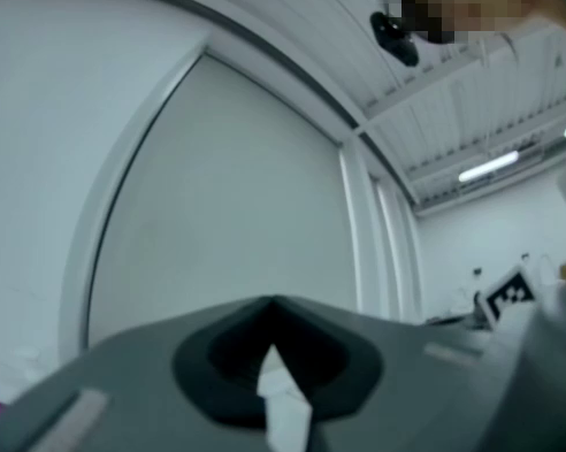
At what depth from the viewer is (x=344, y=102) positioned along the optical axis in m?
1.333

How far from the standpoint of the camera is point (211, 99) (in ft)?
2.404

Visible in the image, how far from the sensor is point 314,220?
108.1 centimetres

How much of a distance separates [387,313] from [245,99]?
6.009 feet

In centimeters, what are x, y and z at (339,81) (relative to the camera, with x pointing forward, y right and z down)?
(129.4, 57.0, -135.4)

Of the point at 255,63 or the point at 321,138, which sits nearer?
the point at 255,63

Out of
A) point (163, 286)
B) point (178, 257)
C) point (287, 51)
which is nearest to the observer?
point (163, 286)

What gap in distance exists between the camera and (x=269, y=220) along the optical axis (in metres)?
0.821

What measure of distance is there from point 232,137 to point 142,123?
433 millimetres

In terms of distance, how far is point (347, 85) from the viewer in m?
1.335

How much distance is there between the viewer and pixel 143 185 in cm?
46.6

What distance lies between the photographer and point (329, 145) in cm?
157.9

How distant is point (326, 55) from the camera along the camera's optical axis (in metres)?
1.067

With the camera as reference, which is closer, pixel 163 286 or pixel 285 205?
pixel 163 286

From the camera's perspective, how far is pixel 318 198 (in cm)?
116.6

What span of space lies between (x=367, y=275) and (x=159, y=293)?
131.9 centimetres

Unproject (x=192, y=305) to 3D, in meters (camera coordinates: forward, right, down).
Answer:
(0.503, -0.289, 0.266)

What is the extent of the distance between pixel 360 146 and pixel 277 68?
1218 millimetres

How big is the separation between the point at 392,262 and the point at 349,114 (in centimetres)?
175.9

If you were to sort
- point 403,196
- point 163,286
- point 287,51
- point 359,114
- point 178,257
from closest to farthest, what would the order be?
point 163,286, point 178,257, point 287,51, point 359,114, point 403,196

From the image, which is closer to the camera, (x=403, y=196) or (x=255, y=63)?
(x=255, y=63)

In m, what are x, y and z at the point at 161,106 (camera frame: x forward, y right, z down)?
(0.537, -0.516, -0.509)

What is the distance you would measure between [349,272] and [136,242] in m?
1.264
